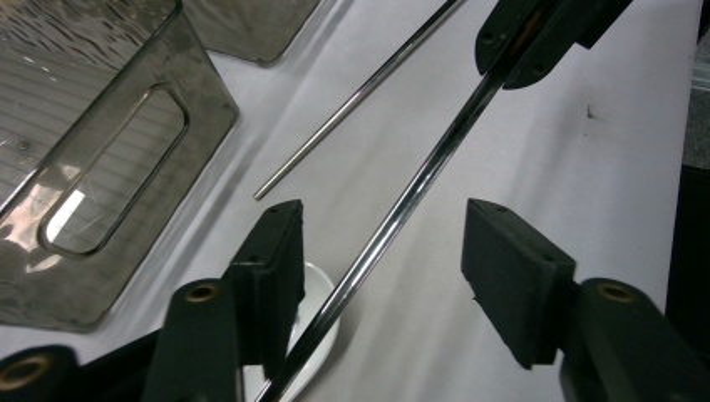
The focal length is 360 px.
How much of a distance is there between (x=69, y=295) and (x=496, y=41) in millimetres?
195

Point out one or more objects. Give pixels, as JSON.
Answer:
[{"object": "white spoon", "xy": [324, 352]}]

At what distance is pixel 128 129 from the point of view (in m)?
0.16

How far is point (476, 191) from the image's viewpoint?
19.0 centimetres

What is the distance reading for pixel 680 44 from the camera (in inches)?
8.48

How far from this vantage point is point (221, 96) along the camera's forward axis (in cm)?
20.8

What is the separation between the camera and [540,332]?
6.8cm

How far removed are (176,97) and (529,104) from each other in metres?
0.19

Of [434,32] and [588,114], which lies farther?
[434,32]

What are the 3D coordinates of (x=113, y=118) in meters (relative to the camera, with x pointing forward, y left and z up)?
(0.149, 0.100, 0.034)

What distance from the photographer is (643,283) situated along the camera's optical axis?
0.16m

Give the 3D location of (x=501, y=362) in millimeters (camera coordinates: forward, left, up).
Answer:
(154, -62, -69)

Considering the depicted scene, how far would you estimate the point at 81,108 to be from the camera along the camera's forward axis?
0.25m

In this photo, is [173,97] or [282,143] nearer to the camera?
[173,97]

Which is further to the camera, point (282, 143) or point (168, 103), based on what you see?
point (282, 143)

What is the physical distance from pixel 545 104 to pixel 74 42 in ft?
1.01

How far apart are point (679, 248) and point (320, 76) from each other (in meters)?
0.22

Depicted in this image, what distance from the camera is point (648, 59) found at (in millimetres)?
213
